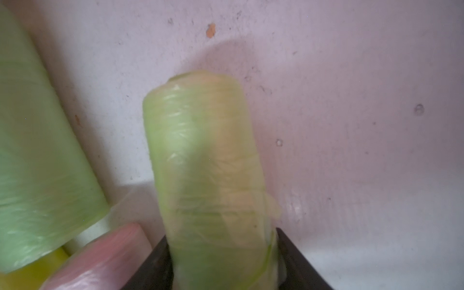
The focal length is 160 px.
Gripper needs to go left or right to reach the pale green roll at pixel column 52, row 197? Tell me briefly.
Should be left.
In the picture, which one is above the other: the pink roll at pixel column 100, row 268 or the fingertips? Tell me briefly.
The fingertips appear above the pink roll at pixel column 100, row 268 in the picture.
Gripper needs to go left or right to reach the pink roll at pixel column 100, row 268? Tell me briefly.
Should be left.
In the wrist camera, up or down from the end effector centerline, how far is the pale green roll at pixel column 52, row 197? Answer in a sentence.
Nudge it 25 millimeters up.
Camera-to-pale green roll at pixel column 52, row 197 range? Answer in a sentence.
The pale green roll at pixel column 52, row 197 sits about 88 millimeters away.
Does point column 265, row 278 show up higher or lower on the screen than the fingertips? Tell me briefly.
In the frame, point column 265, row 278 appears lower than the fingertips.
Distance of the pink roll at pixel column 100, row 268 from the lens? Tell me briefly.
Somewhere near 84 millimeters.
